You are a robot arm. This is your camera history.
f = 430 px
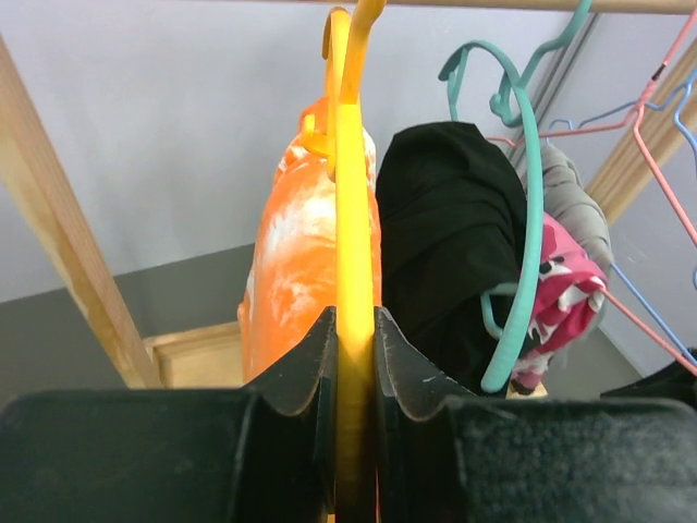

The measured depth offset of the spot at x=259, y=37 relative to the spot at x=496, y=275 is 23.7 cm.
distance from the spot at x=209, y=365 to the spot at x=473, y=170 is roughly 49.5 cm
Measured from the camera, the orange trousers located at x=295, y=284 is 16.4 cm away.
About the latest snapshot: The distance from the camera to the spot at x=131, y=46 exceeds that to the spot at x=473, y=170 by 13.4 cm.
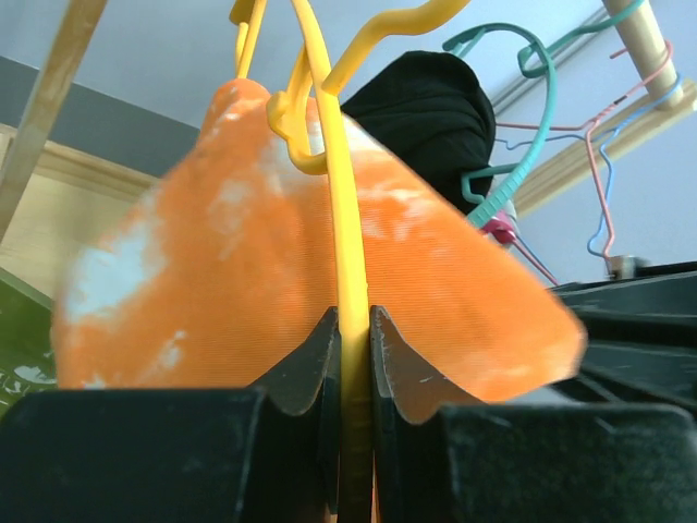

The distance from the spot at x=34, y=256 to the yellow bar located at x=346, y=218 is 47.8 cm.
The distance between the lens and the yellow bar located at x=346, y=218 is 12.7 cm.
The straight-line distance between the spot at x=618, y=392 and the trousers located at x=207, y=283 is 16.7 cm.
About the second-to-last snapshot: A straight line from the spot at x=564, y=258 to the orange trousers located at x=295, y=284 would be 30.9 cm long.
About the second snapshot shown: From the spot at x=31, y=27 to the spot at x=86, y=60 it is 6.8 cm.
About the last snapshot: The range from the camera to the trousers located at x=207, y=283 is 17.1 cm.
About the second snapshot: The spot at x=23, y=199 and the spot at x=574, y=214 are 88.0 cm apart.
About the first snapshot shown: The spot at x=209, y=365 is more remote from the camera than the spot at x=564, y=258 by 26.2 cm.
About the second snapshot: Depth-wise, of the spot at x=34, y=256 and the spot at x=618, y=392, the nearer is the spot at x=618, y=392.
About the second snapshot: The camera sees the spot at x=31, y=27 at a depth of 54.8 cm.
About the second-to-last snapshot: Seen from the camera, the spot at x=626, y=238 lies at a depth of 77.5 cm.
